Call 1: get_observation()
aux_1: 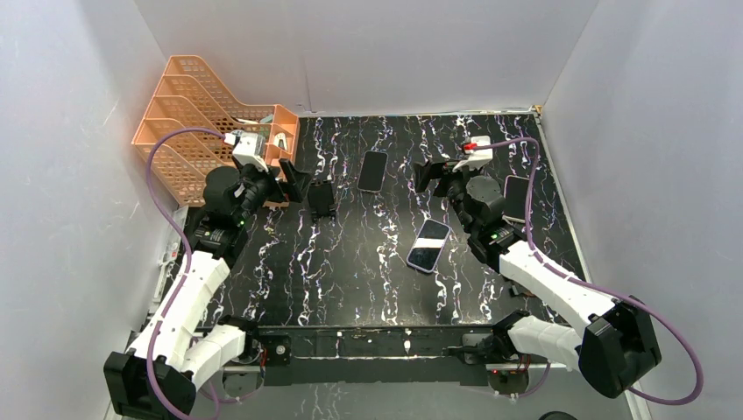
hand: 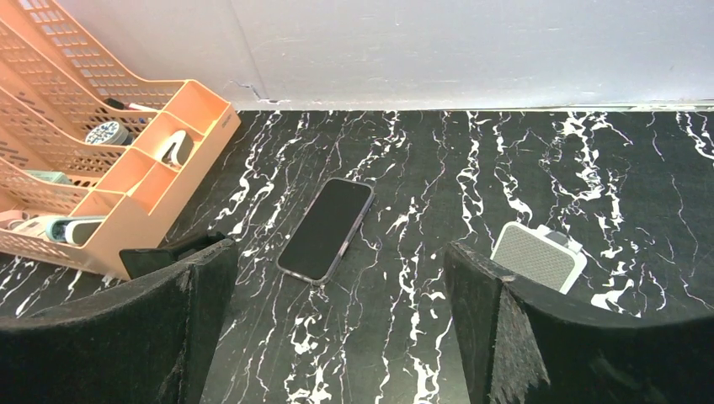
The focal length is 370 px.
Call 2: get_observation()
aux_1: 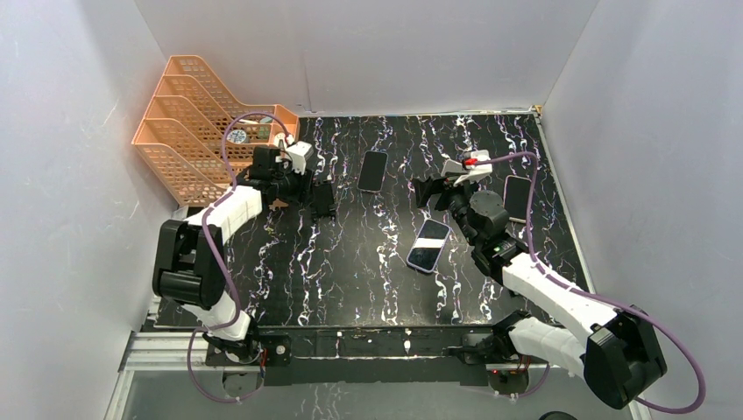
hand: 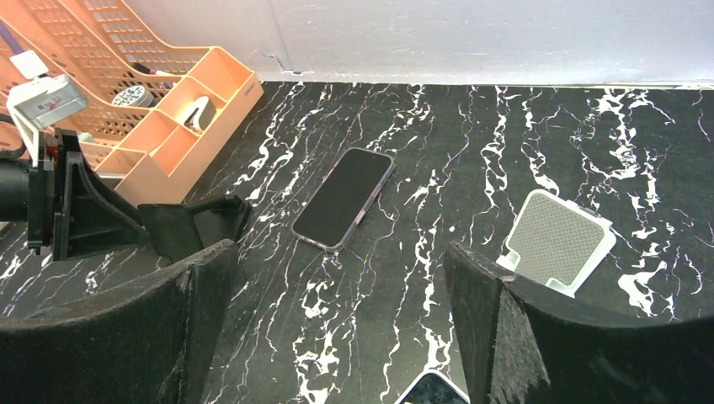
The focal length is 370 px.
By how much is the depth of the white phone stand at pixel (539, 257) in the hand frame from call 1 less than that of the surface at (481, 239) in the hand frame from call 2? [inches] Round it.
3
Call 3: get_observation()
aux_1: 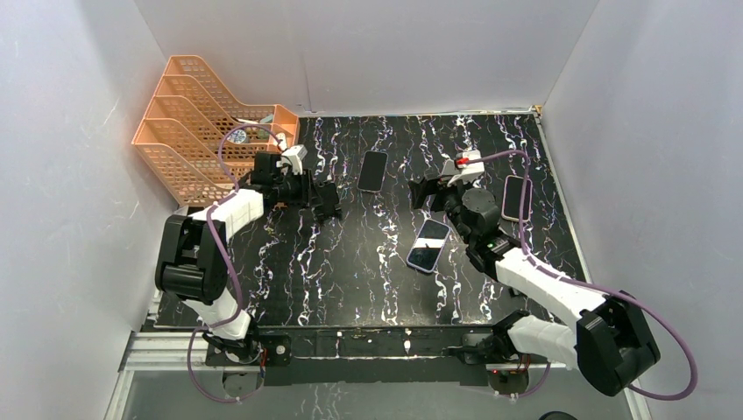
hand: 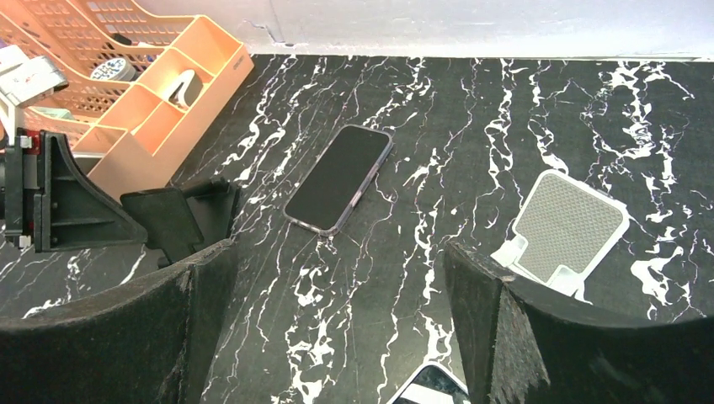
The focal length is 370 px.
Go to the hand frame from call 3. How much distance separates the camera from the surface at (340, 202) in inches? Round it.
16
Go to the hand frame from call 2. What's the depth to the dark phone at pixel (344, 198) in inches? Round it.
18
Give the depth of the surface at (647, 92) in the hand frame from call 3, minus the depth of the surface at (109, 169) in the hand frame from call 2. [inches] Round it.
-3
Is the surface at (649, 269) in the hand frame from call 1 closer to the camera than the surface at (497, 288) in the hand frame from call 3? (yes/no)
no
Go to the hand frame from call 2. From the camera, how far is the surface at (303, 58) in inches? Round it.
25
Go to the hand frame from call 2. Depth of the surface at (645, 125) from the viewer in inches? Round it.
17
